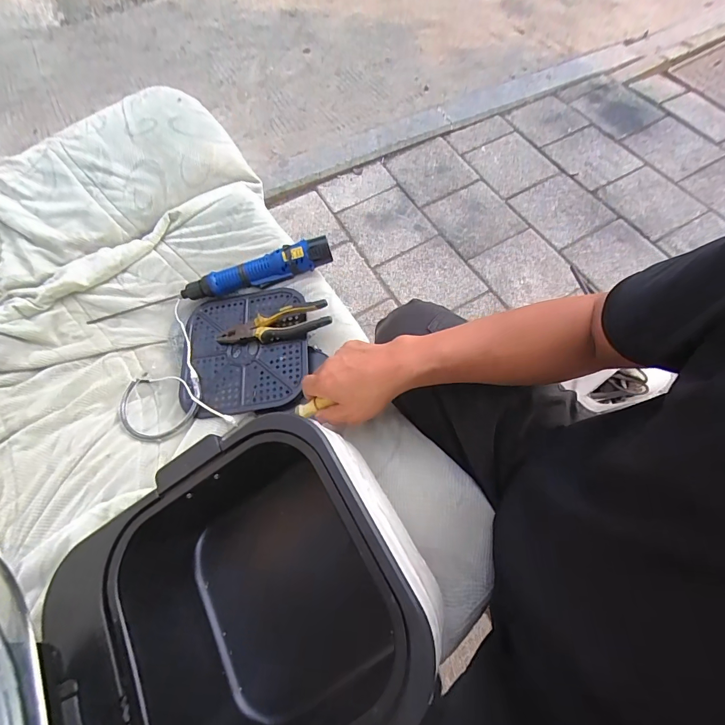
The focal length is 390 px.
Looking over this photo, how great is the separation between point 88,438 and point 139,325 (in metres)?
0.20

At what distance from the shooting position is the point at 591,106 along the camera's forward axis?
138.0cm

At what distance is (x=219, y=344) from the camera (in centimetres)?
64.7

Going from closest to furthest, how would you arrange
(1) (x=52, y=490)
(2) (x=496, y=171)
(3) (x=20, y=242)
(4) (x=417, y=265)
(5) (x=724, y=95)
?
(1) (x=52, y=490)
(3) (x=20, y=242)
(4) (x=417, y=265)
(2) (x=496, y=171)
(5) (x=724, y=95)

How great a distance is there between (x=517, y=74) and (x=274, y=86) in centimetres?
87.5

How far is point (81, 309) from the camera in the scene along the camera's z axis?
67.7 cm

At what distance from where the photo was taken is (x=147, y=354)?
0.67m

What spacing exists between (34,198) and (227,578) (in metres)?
0.78

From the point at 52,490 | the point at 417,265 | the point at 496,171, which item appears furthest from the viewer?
the point at 496,171

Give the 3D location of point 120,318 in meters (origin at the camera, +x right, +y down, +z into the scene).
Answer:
(-0.424, -0.076, 0.679)

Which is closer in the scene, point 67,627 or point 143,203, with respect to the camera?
point 67,627

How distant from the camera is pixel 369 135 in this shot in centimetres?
125.8

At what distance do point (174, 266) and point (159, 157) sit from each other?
0.718 ft

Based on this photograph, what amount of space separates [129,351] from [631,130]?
168.0cm

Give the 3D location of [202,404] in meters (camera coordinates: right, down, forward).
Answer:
(-0.249, 0.065, 0.601)

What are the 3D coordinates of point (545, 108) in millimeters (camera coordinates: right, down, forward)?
(653, -905, 1379)

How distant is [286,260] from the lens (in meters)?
0.66

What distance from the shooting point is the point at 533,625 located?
35.3 centimetres

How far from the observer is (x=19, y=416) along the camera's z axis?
0.60 metres

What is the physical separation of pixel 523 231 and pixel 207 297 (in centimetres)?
94.6

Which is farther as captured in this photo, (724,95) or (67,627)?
(724,95)

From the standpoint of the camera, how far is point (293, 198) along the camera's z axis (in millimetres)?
1198

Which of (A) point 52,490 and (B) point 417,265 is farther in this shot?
(B) point 417,265
